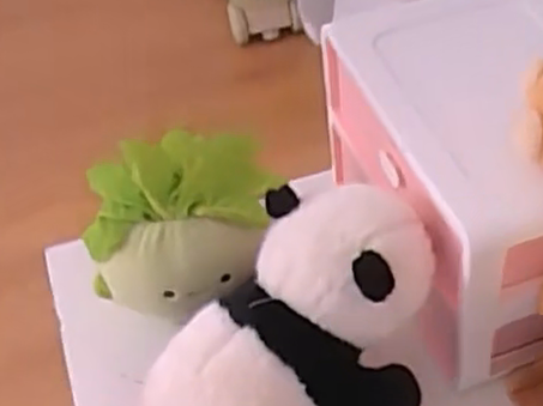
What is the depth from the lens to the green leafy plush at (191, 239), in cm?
83.0
